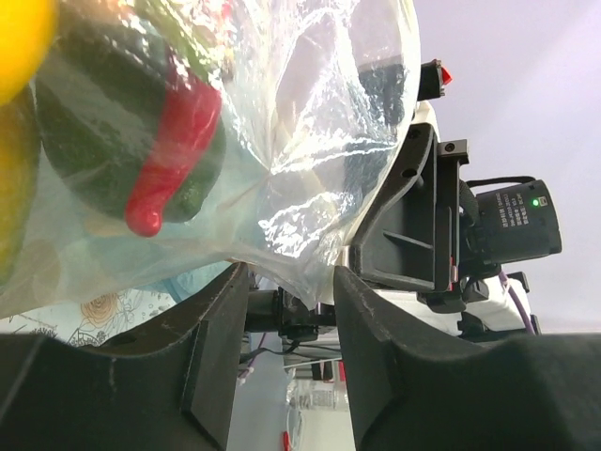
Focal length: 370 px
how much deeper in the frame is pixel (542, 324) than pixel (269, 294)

19.0cm

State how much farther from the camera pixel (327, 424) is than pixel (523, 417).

102.6cm

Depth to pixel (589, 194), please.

63.1cm

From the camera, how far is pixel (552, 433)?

2.9cm

